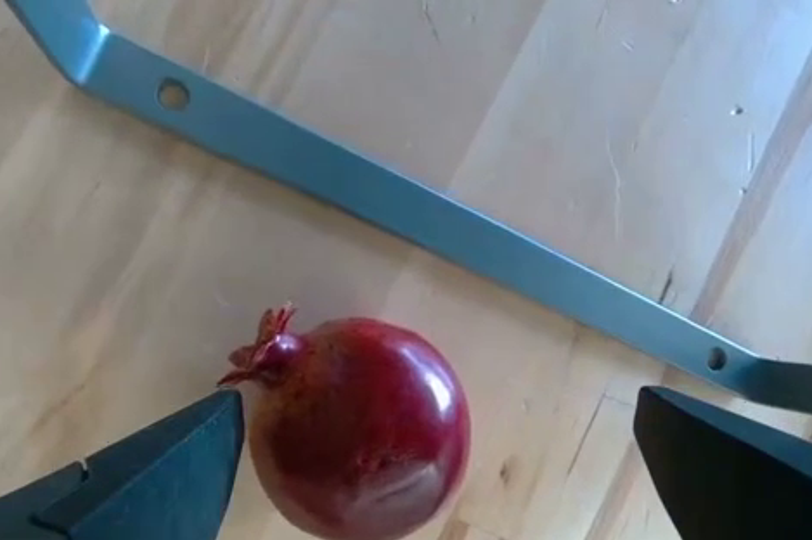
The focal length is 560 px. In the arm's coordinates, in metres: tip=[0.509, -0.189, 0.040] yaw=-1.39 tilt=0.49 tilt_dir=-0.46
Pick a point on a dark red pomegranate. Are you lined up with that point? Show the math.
Dark red pomegranate: pixel (359, 431)
Spot straight below the gripper: (450, 407)
Offset right in the image ≈ -0.018 m
Offset up in the image ≈ -0.004 m
Image right, in the arm's axes = (cos(yaw), sin(yaw)) = (cos(-1.39), sin(-1.39)) = (0.180, -0.984)
Image up, in the arm's axes = (-sin(yaw), cos(yaw)) = (0.984, 0.180)
Move = offset right · image right + offset up · image up = -0.018 · (0.180, -0.984) + (-0.004) · (0.984, 0.180) = (-0.007, 0.017) m
Goal = tip + move = (0.509, -0.189) + (-0.007, 0.017) = (0.502, -0.172) m
Distance to move = √((-0.007)² + 0.017²) = 0.018 m
Lined up (within 0.02 m)? 0.018 < 0.02, so yes
